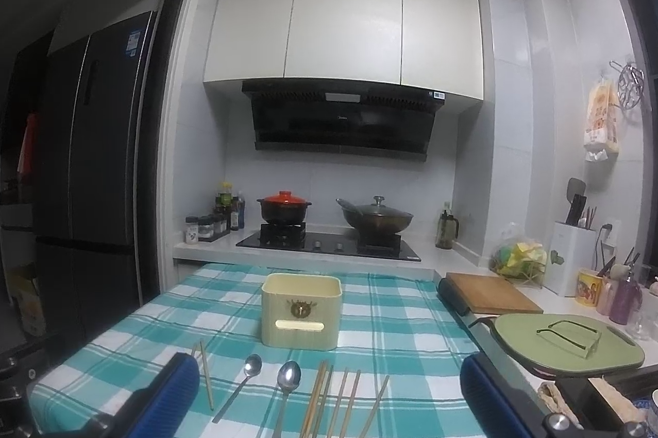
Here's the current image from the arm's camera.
Input: Before I do anything, I need to know how wide the cream utensil caddy at (301, 305) is. Round it. Reply in plain English.
Output: The true width of the cream utensil caddy at (301, 305) is 6 in.
Input: Please compare the metal spoon at (252, 368) and the wooden board at (492, 294) and say which is nearer to the camera. Reply in plain English.
Output: Comparing the metal spoon at (252, 368) with the wooden board at (492, 294), the nearer to the camera is the metal spoon.
Input: What's the depth to the cream utensil caddy at (301, 305)? Round it. Reply in plain English.
Output: The camera is separated from the cream utensil caddy at (301, 305) by 24 in.
